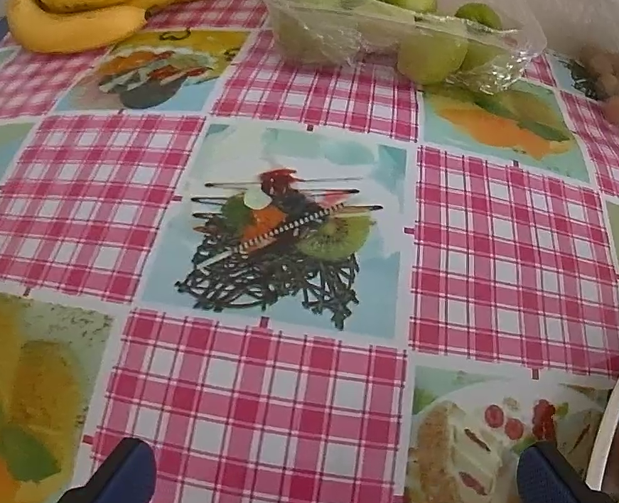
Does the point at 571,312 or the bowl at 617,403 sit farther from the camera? point at 571,312
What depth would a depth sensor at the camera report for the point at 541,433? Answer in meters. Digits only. 0.159
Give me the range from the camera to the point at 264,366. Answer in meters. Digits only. 0.174
